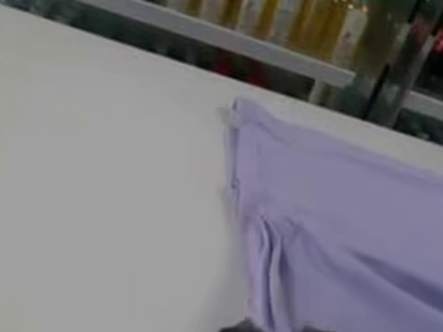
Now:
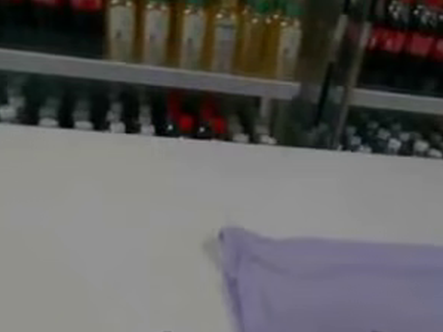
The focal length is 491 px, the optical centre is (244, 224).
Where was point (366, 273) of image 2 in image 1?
[393, 250]
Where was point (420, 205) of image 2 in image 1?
out of view
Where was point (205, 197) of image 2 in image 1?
[228, 134]
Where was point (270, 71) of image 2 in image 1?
[326, 54]
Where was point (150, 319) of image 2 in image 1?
[130, 231]
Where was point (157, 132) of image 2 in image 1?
hidden
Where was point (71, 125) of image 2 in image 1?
hidden
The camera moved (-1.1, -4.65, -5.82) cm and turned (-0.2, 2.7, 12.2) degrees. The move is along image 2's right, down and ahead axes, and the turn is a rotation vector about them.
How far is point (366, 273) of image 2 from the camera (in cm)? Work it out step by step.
In image 1: (393, 250)
Lens distortion: small
Corrected for the turn = (393, 250) rotated by (0.2, -2.7, -12.2) degrees = (370, 219)
Disparity in y = 219 - 273 = -54 px
Pixels from centre = 219 - 224 = -5 px
Depth = (focal length * move down - pixels from centre * move ahead) / disparity = (491 * (-4.65) - (-5) * (-5.82)) / (-54) = (-2283.15 - 29.1) / (-54) = -2312.25 / (-54) = 42.8 cm
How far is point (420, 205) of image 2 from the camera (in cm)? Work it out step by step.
In image 1: out of view, so can't triangulate
Depth by eye ≈ 55.0 cm
